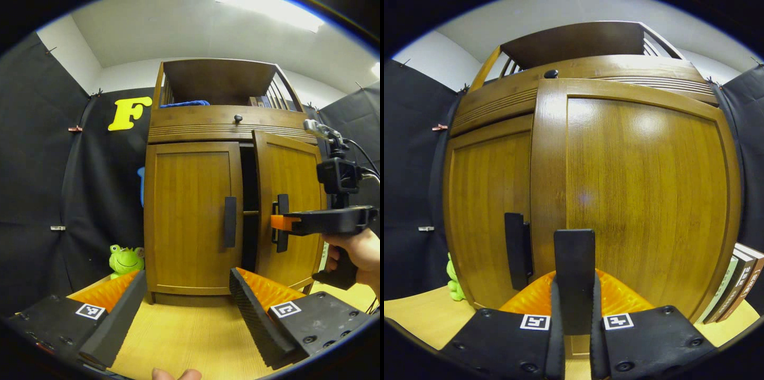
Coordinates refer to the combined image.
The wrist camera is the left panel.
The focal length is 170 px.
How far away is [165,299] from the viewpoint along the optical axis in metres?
0.493

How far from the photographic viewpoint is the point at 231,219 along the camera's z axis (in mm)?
419

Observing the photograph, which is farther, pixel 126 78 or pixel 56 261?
pixel 126 78

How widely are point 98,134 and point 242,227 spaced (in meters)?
1.061

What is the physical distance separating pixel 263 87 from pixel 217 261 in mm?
1005

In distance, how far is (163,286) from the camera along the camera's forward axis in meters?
0.457

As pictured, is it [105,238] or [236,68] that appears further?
[105,238]

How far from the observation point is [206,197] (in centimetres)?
46.8

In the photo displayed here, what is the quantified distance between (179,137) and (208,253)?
402 mm

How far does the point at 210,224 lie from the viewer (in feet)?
1.504

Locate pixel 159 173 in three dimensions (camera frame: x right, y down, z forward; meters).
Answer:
(-0.088, -0.055, 0.484)

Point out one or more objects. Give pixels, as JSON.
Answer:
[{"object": "worktop", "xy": [191, 337]}]

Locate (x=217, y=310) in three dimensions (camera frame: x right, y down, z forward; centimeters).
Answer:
(10.3, 48.4, 44.7)

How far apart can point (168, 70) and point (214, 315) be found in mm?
1216

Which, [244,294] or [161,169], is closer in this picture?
[244,294]

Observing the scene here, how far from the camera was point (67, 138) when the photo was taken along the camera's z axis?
0.834 metres

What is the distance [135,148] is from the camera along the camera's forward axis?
38.27 inches

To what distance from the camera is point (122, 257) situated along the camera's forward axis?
544 mm
